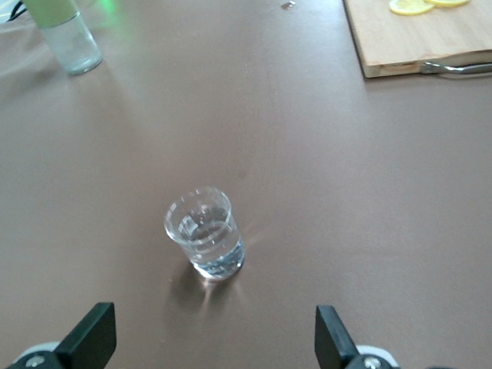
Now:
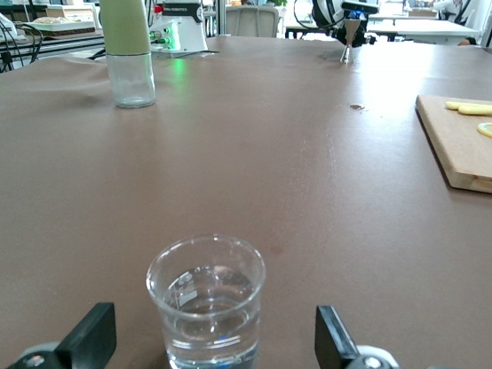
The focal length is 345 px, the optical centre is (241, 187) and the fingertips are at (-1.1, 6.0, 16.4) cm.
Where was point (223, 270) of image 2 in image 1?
[207, 206]
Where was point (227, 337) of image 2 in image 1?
[223, 243]
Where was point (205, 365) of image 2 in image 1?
[216, 262]
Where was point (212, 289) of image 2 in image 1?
[205, 219]
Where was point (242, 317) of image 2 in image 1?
[228, 230]
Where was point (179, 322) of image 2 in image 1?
[193, 247]
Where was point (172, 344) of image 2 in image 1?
[193, 257]
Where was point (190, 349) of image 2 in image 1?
[204, 257]
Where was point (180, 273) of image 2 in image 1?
[182, 217]
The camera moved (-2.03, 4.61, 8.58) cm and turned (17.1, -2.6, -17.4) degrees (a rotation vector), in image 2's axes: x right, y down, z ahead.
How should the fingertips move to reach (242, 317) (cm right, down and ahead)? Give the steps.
In image 1: (228, 230)
Lens distortion: small
With the camera's turn undone = (228, 230) rotated by (-17.1, 2.6, 17.4) degrees = (213, 336)
Disparity in x = 213 - 242 = -29 px
Pixels from centre = 213 - 241 = -28 px
Depth = (focal length * move right - pixels from centre * move ahead) / disparity = (345 * (-2.03) - (-28) * 8.58) / (-29) = (-700.35 - (-240.24)) / (-29) = -460.11 / (-29) = 15.9 cm
Right of the camera = (x - centre x) * depth / focal length = (242 - 241) * 15.9 / 345 = 0.0 cm
Down from the camera = (y - centre y) * depth / focal length = (317 - 187) * 15.9 / 345 = 6.0 cm
From the fingertips = (right, down, depth) - fingertips = (0.0, 6.0, 15.9) - (-1.1, 6.0, 16.4) = (1.1, 0.0, -0.5) cm
Between the fingers? yes
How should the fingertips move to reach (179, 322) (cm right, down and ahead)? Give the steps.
In image 1: (193, 247)
Lens distortion: small, but there's too little parallax to triangulate reliably
Estimated depth: about 14.5 cm
Right of the camera = (x - centre x) * depth / focal length = (179 - 241) * 14.5 / 345 = -2.6 cm
Down from the camera = (y - centre y) * depth / focal length = (322 - 187) * 14.5 / 345 = 5.7 cm
From the fingertips = (right, down, depth) - fingertips = (-2.6, 5.7, 14.5) - (-1.1, 6.0, 16.4) = (-1.5, -0.3, -1.9) cm
Between the fingers? yes
